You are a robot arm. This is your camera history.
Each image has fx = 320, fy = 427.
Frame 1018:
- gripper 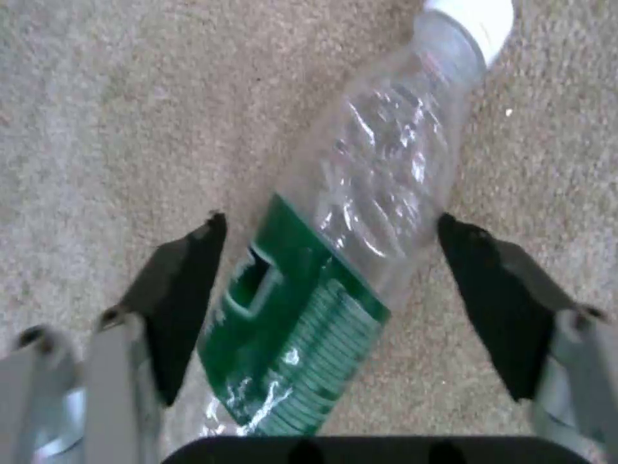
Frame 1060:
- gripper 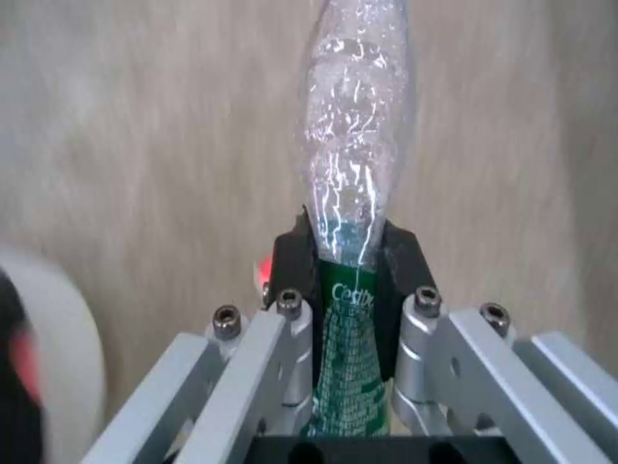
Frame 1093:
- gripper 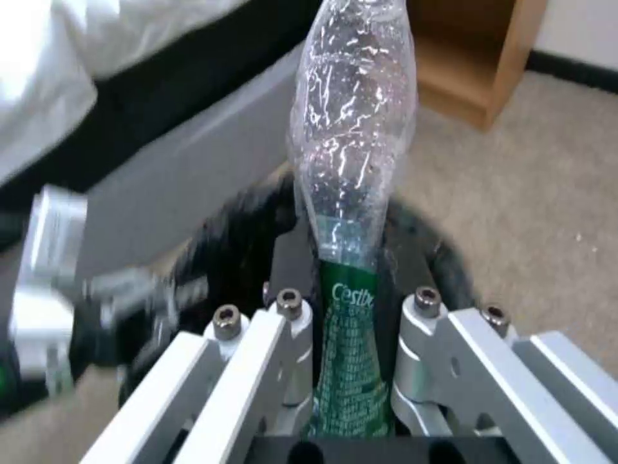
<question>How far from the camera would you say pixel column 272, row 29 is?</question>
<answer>73.4 centimetres</answer>
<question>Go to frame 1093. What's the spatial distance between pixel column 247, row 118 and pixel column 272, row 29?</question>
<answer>17.0 centimetres</answer>
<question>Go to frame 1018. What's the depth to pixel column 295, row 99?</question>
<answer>15.3 centimetres</answer>
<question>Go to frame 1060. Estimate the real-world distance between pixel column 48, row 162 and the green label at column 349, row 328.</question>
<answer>58.4 centimetres</answer>
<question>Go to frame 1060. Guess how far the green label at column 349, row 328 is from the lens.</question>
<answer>11.3 centimetres</answer>
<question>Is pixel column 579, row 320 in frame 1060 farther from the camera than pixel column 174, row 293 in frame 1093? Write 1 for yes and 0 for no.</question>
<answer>1</answer>
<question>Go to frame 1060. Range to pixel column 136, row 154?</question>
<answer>49.7 centimetres</answer>
